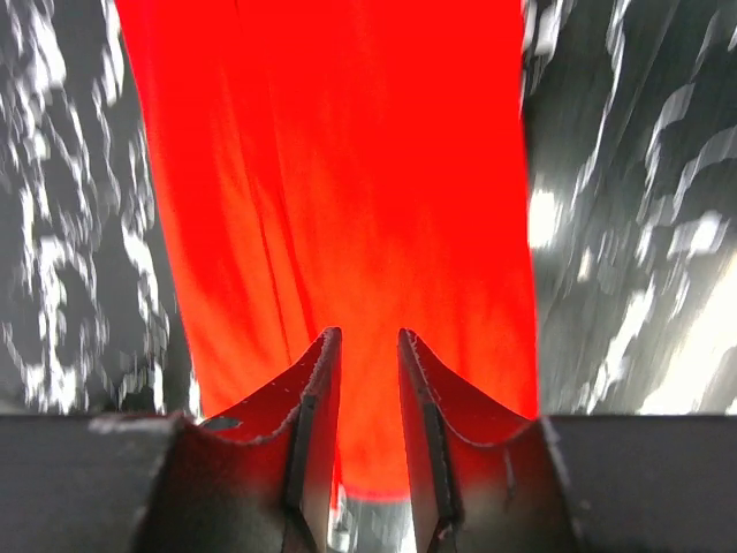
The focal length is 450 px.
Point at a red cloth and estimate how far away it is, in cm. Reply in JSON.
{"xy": [336, 149], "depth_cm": 25.2}
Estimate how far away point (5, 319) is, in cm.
37.6
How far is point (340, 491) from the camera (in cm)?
32.5
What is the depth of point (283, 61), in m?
0.24
